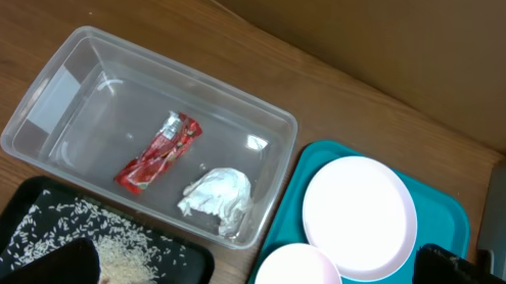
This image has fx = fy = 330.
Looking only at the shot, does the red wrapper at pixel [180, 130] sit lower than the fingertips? No.
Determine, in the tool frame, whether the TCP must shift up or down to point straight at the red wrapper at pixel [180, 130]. It's down.
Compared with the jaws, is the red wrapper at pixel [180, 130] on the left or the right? Looks like left.
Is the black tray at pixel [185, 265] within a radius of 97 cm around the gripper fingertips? yes
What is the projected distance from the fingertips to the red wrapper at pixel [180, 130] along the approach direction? Close to 36.8 cm.
